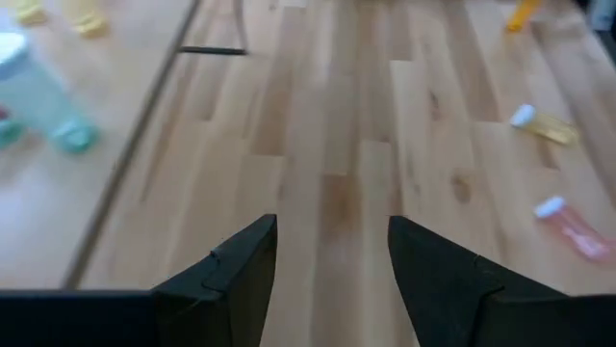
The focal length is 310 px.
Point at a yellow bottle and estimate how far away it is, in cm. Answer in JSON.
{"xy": [531, 120], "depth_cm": 38.1}
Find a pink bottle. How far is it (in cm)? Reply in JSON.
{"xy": [554, 212], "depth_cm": 30.4}
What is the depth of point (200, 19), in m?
0.475
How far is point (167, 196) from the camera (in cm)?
32.5
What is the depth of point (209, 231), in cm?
30.7
